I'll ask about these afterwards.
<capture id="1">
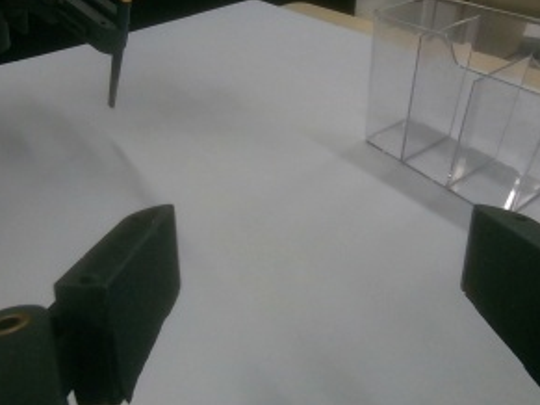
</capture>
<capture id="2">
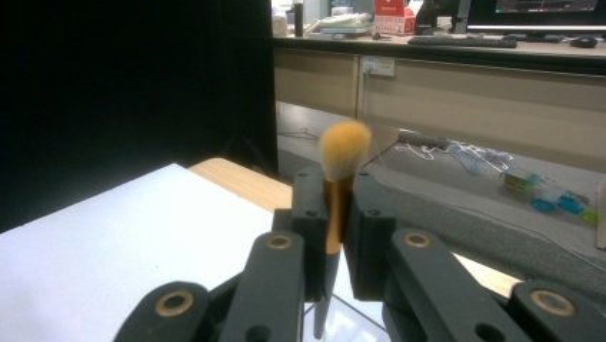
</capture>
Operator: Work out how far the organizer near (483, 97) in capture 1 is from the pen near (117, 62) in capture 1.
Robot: 9.7 inches
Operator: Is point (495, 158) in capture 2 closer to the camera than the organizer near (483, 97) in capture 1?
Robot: no
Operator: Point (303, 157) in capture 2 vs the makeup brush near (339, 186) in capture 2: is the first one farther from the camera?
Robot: yes
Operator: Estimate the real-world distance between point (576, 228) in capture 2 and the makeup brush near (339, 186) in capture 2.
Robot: 71.7 inches
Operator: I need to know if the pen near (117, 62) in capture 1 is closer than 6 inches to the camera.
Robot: no
